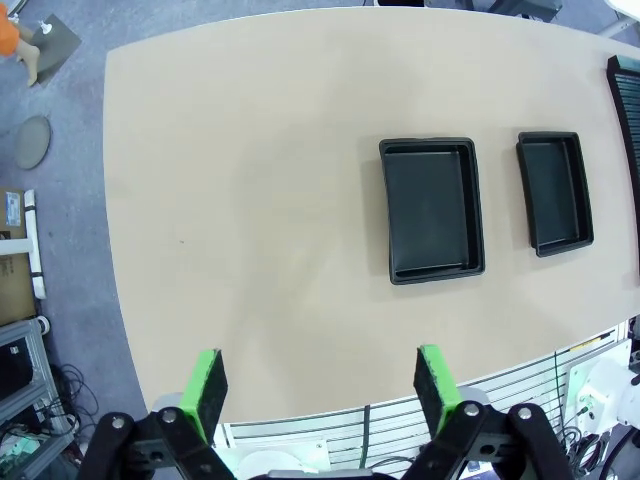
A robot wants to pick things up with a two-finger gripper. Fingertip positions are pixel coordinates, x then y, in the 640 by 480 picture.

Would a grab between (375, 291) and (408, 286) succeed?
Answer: No

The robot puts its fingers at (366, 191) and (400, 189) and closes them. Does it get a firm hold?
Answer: Yes

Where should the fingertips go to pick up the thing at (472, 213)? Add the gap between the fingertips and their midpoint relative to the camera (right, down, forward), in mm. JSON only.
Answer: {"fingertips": [[454, 224], [488, 224]], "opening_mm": 57, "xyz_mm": [217, -28, 486]}

